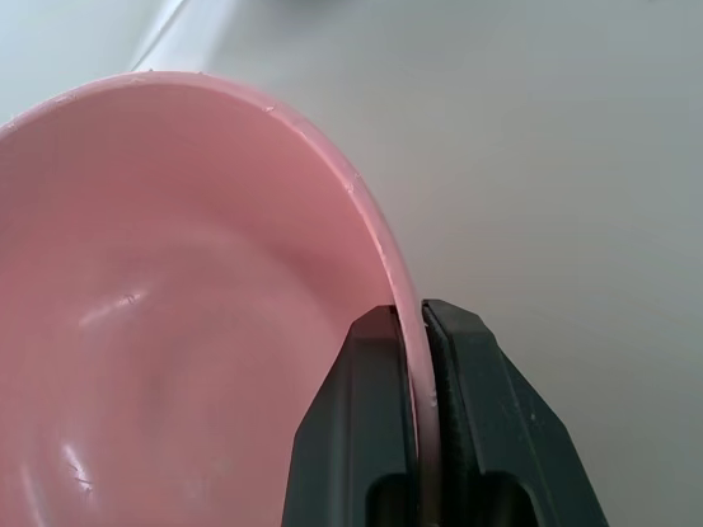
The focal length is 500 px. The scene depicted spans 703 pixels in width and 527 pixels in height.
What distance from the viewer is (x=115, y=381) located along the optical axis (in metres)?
0.144

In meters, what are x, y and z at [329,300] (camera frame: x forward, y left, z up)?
(0.121, 0.005, -0.009)

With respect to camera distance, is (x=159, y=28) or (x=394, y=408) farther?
(x=159, y=28)

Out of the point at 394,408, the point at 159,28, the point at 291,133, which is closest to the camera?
the point at 394,408

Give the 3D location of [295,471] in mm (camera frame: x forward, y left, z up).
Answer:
(60, 7, -25)

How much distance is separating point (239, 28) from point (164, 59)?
5.1 cm

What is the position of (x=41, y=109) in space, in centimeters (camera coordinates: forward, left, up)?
(10.9, 6.7, 3.3)

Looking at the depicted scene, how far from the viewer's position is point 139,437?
0.139 meters

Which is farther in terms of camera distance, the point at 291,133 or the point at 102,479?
the point at 102,479

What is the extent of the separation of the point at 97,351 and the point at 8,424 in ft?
0.102

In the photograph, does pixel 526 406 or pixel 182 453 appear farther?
pixel 182 453

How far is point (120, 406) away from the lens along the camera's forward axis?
0.467ft

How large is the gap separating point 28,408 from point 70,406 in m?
0.011

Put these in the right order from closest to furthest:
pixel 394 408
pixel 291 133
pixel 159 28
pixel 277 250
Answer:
pixel 394 408 → pixel 291 133 → pixel 277 250 → pixel 159 28

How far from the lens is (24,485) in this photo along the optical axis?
139 millimetres

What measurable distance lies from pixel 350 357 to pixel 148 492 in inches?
3.91

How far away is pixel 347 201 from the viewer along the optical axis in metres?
0.081

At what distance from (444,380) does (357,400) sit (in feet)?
0.043

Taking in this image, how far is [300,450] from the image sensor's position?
2.41 inches

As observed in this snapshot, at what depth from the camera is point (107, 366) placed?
0.476 ft

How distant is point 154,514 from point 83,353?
50 mm

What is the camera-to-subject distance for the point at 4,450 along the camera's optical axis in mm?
140

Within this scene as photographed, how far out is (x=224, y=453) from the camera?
0.423 feet
